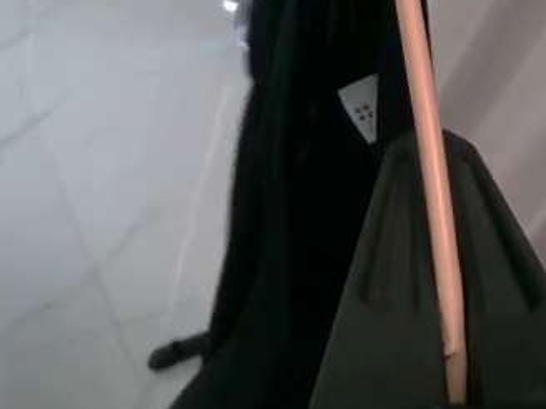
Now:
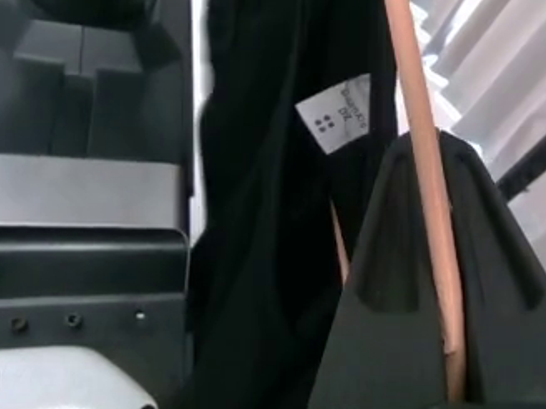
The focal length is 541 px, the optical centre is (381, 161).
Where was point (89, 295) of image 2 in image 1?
out of view
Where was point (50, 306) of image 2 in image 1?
out of view
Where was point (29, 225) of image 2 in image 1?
out of view
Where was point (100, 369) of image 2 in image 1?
out of view
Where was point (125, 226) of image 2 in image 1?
out of view
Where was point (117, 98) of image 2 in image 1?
out of view
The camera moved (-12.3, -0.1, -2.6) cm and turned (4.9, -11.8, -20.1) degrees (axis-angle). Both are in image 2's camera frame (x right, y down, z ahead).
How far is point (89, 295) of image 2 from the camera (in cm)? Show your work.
In image 1: out of view, so can't triangulate
Depth by eye ≈ 32.1 cm
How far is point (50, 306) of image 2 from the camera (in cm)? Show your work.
In image 1: out of view, so can't triangulate
Depth by eye ≈ 30.8 cm
